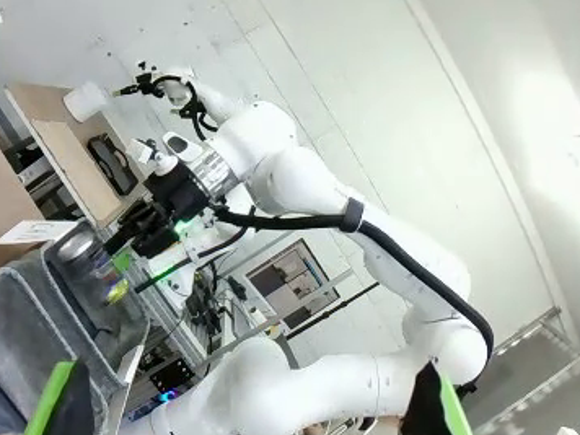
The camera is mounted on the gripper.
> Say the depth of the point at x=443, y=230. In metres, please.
3.745 m
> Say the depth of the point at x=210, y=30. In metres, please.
3.456 m
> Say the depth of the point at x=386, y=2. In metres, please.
3.510 m
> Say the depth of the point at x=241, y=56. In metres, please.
3.493 m
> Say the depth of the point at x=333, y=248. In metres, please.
3.544 m
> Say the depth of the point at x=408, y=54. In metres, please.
3.564 m
